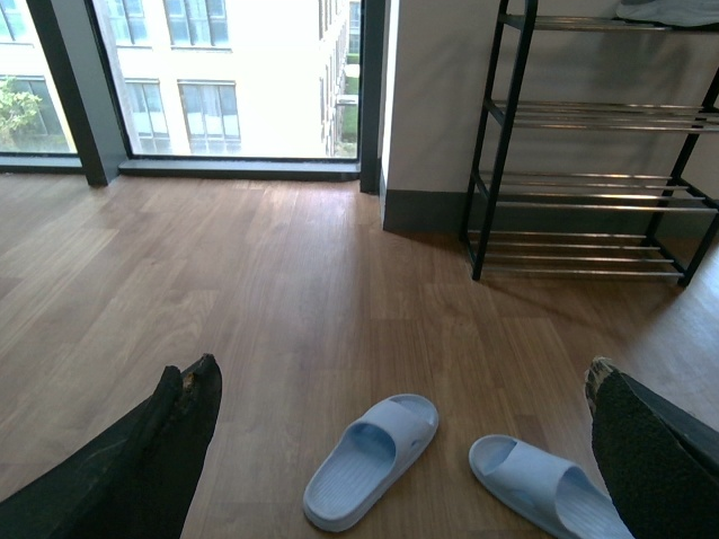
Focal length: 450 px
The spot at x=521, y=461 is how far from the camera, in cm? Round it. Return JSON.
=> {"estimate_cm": 58}
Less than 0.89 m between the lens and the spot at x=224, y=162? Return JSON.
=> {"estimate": false}
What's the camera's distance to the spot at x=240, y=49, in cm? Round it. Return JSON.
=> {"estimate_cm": 156}
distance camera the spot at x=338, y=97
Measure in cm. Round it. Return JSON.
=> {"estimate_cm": 162}
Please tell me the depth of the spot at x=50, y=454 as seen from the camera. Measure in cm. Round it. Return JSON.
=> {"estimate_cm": 63}
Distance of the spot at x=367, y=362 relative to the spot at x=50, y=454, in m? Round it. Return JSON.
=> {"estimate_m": 0.50}
